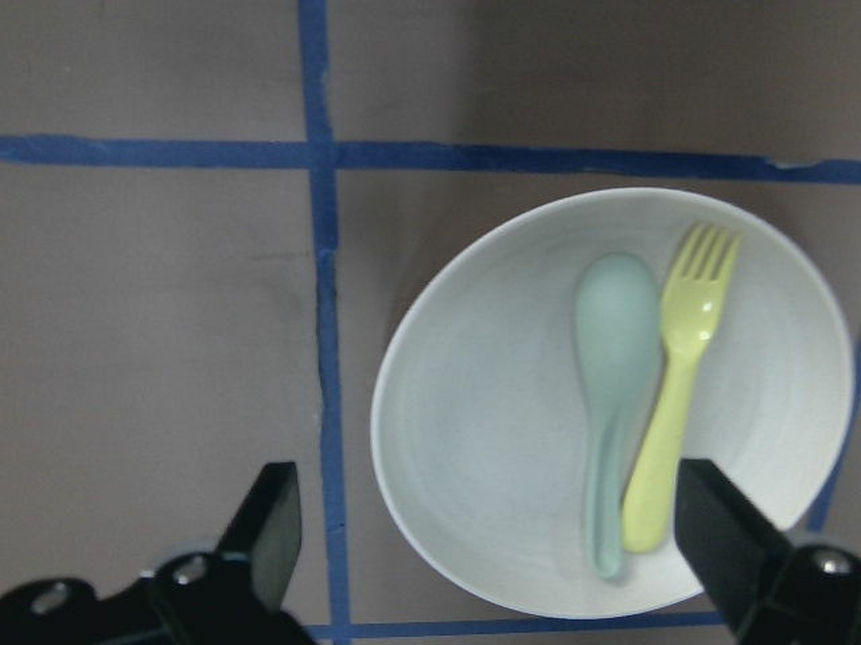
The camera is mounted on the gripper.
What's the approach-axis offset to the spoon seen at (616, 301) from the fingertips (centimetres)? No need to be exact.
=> Approx. 10 centimetres.
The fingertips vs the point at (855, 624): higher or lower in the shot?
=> In the shot, the fingertips appear higher than the point at (855, 624).
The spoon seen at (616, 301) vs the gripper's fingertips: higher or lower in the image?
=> In the image, the spoon seen at (616, 301) appears higher than the gripper's fingertips.
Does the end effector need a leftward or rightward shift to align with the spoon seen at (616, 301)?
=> Right for the spoon seen at (616, 301).
